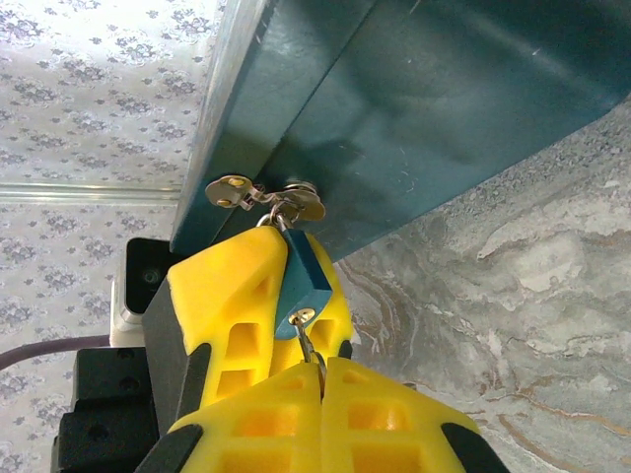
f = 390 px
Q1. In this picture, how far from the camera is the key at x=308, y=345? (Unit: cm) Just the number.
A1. 11.1

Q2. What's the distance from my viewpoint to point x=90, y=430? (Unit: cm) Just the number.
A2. 12.4

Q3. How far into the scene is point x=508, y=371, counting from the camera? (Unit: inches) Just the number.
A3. 5.5

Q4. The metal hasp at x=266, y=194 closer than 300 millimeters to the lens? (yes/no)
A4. Yes

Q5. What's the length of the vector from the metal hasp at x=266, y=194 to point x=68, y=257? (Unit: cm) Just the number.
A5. 76.8

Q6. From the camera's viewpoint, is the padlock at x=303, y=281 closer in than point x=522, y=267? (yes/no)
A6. Yes

